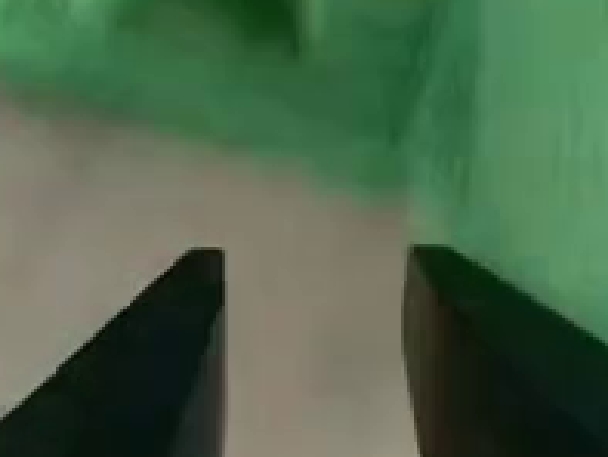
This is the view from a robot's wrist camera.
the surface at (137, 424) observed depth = 2.7 in
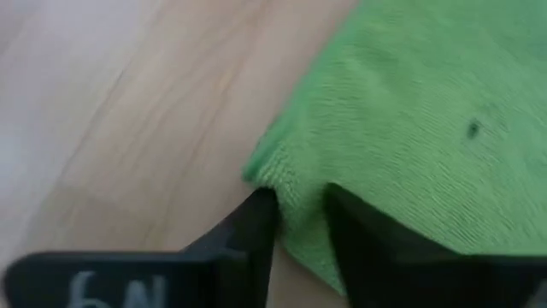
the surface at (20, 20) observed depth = 4.4 in
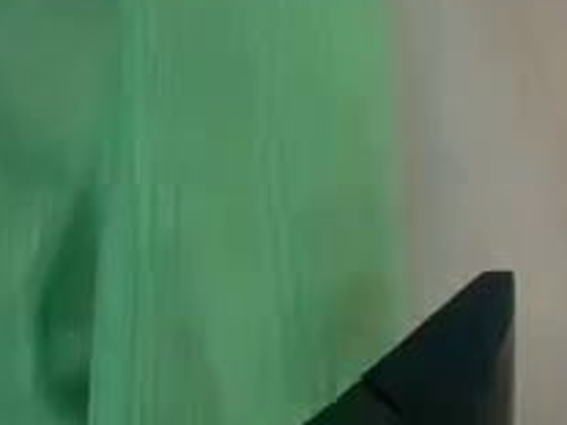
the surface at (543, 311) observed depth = 5.5 in
